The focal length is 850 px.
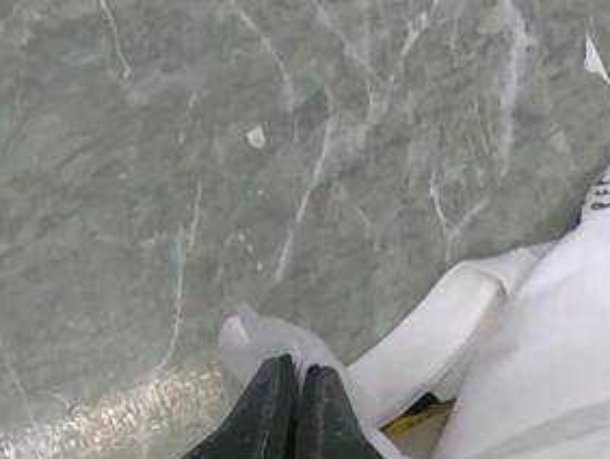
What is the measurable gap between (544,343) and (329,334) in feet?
0.312

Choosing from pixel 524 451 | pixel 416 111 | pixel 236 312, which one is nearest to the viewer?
pixel 524 451

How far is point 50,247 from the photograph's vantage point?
1.251 feet

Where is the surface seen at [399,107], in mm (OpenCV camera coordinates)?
(46, -59, 413)

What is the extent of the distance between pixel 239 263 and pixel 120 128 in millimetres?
83

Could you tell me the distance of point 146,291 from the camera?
0.381 metres

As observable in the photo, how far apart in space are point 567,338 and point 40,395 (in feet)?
0.745

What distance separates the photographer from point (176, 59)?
0.408 m

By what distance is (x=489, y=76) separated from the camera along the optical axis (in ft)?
1.383

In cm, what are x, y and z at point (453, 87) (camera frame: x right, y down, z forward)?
(7.3, -6.9, 41.8)

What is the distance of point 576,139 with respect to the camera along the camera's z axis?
1.372 ft

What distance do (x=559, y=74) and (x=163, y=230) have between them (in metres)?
0.210

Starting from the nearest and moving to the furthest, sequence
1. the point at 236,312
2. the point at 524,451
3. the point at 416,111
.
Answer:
the point at 524,451 < the point at 236,312 < the point at 416,111

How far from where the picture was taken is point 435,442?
0.355 meters

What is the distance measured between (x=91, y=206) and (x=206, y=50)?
0.092 meters

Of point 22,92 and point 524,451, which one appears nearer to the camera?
point 524,451

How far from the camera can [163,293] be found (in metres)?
0.381

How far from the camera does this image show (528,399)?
34.2cm

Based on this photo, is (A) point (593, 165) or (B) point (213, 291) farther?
(A) point (593, 165)

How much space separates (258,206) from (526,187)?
0.130 m

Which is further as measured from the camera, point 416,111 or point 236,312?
point 416,111

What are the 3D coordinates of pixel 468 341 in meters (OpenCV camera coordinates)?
(0.073, 0.050, 0.374)

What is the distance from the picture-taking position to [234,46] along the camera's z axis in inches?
16.24
